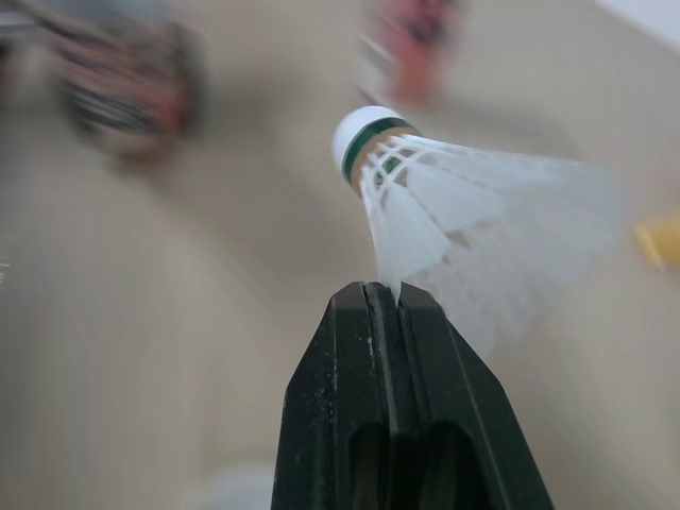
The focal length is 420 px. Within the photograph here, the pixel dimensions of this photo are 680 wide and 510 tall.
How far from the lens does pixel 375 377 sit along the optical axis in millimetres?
61

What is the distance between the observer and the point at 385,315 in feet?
0.243

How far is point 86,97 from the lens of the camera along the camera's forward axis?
0.231 m

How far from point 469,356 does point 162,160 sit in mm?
282

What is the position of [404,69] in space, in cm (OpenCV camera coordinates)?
(4.9, -14.5, 31.6)

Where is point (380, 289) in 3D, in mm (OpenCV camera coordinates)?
(8, 6, 82)

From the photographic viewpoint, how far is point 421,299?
0.078 metres

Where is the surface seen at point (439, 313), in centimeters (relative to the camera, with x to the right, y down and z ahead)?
(1.8, 1.0, 7.4)

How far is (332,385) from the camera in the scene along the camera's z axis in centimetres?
6.1

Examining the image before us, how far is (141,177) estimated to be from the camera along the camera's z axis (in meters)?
0.279

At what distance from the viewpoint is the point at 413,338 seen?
68 millimetres

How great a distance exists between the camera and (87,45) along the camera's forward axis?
207 mm

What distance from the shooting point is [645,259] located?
26.9 centimetres

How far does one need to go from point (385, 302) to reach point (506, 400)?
0.086 ft
